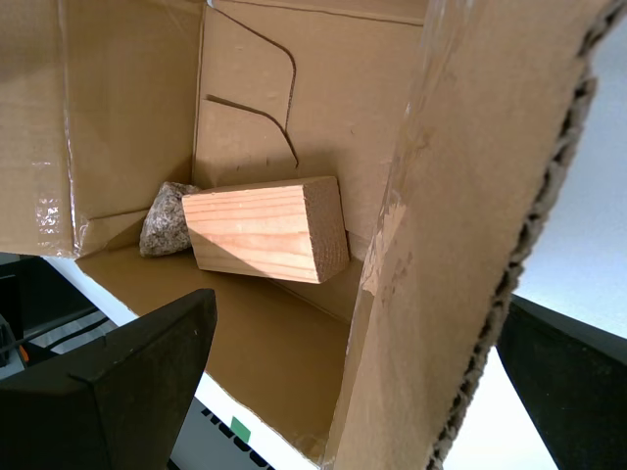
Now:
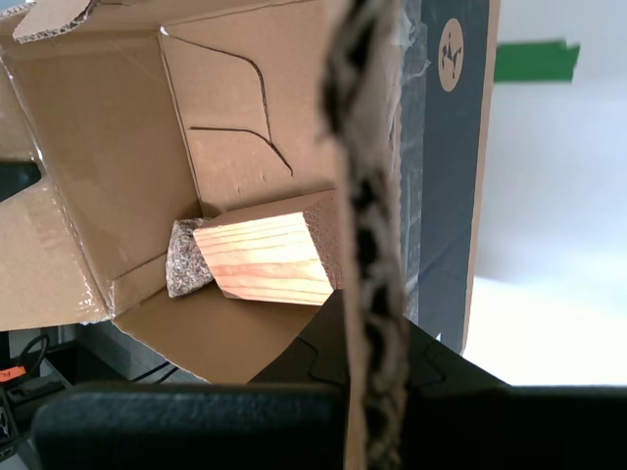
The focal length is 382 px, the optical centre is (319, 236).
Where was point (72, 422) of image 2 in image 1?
on the gripper
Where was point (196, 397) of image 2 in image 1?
on the gripper
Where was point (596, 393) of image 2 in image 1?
on the gripper
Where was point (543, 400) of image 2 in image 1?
on the gripper
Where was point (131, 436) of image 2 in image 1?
on the gripper
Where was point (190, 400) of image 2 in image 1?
on the gripper
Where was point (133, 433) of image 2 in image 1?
on the gripper
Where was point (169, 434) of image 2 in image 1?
on the gripper
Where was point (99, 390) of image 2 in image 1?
on the gripper
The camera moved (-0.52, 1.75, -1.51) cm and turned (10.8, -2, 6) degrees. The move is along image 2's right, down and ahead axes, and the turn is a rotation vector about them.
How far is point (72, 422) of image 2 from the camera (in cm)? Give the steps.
Same point in image 1: it moves with the camera, so can't triangulate
Depth ≈ 3.5 cm
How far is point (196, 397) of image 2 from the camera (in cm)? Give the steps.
Same point in image 1: it moves with the camera, so can't triangulate
Depth ≈ 3.4 cm
